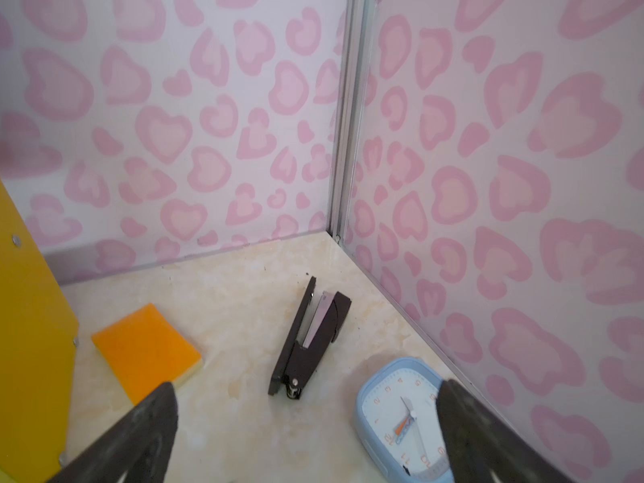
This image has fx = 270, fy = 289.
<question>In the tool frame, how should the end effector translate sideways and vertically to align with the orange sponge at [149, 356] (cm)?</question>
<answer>To center the orange sponge at [149, 356] on the tool axis, the gripper moves 17.1 cm left and 15.2 cm down.</answer>
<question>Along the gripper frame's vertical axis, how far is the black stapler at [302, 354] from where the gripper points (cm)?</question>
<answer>In the gripper frame, the vertical correction needed to align with the black stapler at [302, 354] is 15.0 cm down.</answer>
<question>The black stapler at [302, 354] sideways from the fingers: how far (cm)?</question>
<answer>0.2 cm left to line up with the black stapler at [302, 354].</answer>
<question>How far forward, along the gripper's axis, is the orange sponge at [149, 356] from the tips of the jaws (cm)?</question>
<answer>15.4 cm from the fingertips.</answer>
